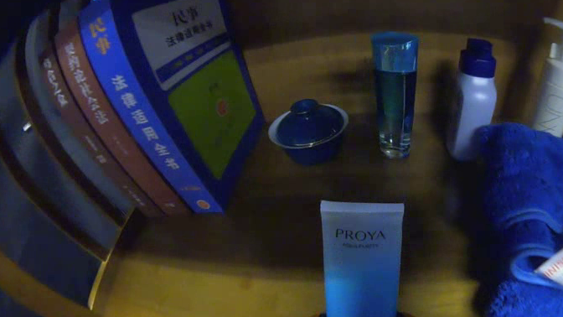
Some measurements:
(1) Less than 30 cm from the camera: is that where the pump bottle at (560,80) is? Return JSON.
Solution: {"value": true}
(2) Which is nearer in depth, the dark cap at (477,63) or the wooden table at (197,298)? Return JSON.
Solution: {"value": "dark cap"}
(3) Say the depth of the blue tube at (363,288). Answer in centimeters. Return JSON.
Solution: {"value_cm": 10.1}
